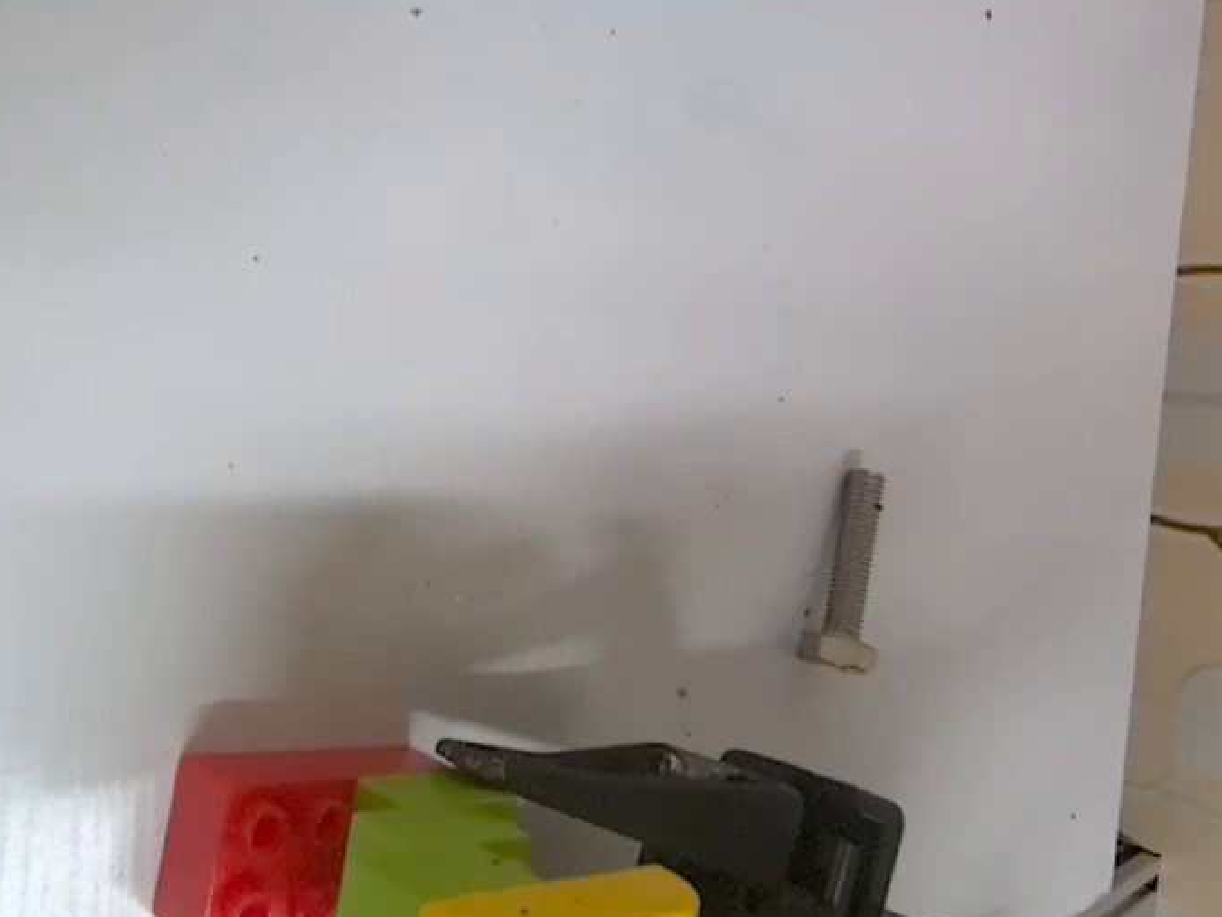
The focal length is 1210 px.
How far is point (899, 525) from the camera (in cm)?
44.7
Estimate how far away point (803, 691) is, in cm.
41.2
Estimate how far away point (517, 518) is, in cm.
30.7
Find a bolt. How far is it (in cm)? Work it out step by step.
Pixel: (850, 568)
Edge pixels: (834, 667), (881, 477)
Size in pixels = √((881 - 834)² + (667 - 477)²) = 196 px
Real size ≈ 6.2 cm
Depth = focal length × real size / size in pixels = 1210 × 6.2 / 196 = 38.3 cm
